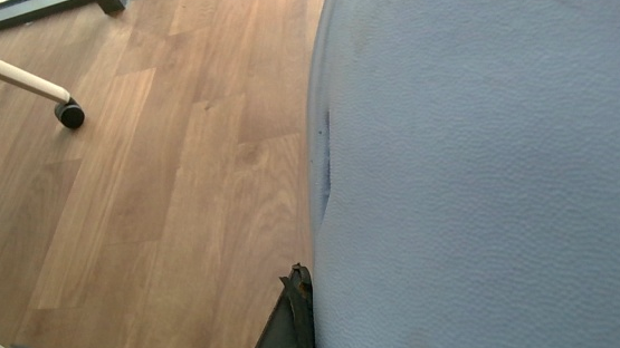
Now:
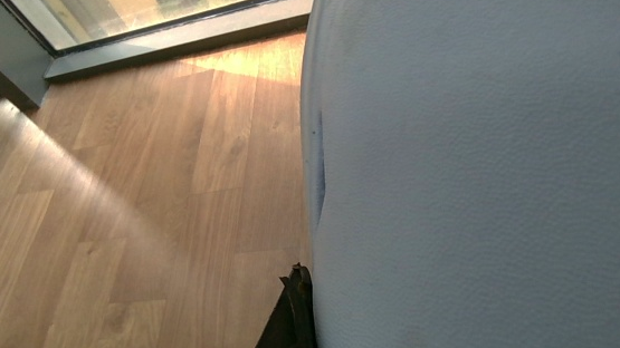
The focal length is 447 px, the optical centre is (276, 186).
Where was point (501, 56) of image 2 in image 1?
moved
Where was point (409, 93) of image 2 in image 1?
moved
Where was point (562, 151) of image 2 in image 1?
moved
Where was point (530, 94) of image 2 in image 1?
moved
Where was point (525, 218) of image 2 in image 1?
on the gripper
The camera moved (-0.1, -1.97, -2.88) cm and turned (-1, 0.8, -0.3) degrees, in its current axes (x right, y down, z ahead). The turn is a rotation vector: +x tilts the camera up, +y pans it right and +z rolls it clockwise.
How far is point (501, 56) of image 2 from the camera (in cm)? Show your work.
Same point in image 1: it moved, so can't triangulate
Depth: about 6.9 cm
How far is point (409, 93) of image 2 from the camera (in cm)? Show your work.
Same point in image 1: it moved, so can't triangulate
Depth: about 7.3 cm
